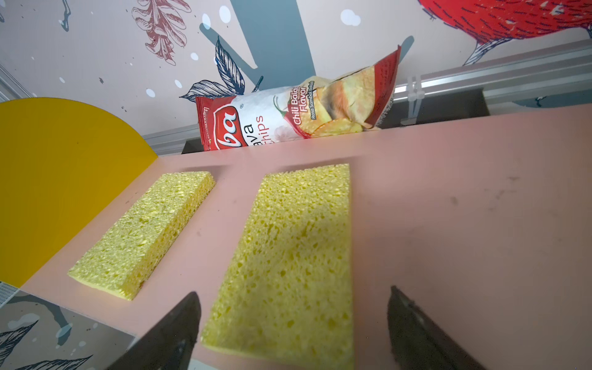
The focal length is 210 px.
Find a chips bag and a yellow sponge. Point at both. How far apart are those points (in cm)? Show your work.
Chips bag: at (319, 108), depth ≈ 20.8 cm
Yellow sponge: at (282, 310), depth ≈ 10.2 cm
Offset across the image ≈ 13.1 cm
Depth offset = 20.8 − 10.2 = 10.6 cm
Distance = √(offset across the image² + depth offset²) = √(13.1² + 10.6²) = 16.9 cm
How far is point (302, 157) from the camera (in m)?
0.218
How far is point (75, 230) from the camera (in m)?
0.247
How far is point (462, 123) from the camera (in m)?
0.183
